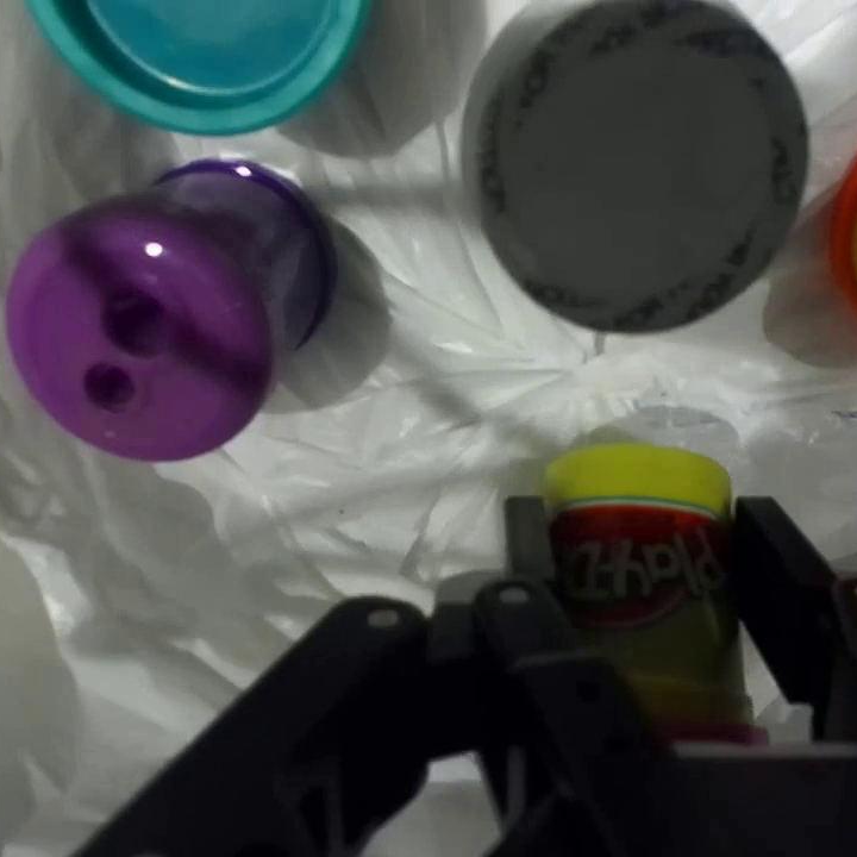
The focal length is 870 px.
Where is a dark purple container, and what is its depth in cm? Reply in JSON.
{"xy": [171, 283], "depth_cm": 13.9}
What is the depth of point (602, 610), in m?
0.151
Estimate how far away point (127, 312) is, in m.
0.143
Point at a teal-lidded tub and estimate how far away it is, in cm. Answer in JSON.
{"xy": [208, 67], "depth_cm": 12.9}
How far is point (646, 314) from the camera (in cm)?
11.1
